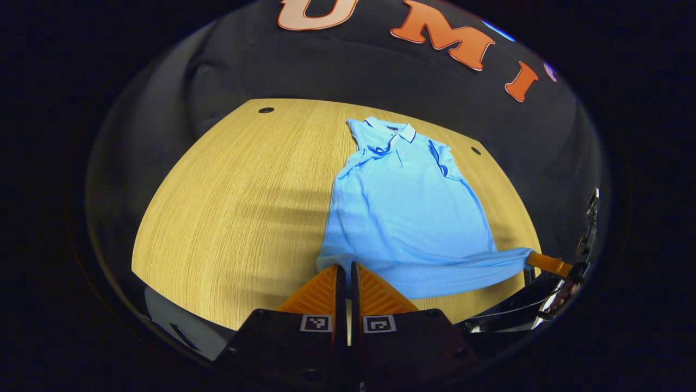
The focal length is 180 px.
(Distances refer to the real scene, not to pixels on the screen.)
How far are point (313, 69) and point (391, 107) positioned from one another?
1.168 feet

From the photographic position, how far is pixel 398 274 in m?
0.206

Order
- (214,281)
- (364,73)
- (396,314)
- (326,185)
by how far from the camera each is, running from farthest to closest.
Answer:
(364,73) > (326,185) > (214,281) > (396,314)

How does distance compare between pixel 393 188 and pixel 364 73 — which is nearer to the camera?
pixel 393 188

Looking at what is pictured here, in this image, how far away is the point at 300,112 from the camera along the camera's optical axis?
511 mm

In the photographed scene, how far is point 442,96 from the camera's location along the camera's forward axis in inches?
19.64

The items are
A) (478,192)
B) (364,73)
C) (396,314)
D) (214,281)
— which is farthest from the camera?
(364,73)

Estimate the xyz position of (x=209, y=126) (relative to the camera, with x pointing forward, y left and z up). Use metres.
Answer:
(0.478, 0.563, 0.336)

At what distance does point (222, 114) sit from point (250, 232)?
25.19 inches

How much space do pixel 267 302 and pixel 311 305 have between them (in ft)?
0.467

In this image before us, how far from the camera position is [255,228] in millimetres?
230

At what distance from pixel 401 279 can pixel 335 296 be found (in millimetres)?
143

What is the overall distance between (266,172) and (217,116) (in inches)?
20.84

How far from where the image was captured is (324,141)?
0.404 metres

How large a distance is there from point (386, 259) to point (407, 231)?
0.230 feet

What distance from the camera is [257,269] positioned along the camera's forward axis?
193 mm

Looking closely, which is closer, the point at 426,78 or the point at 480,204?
the point at 480,204

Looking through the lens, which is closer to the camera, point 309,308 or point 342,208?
point 309,308

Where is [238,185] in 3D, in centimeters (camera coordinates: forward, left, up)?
(27.3, 19.9, 2.8)

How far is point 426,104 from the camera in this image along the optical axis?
0.558m

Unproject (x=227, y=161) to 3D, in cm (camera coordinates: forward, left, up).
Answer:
(30.7, 26.5, 9.3)

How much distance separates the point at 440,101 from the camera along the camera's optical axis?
1.724 feet

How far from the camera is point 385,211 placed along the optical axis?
28.4 centimetres
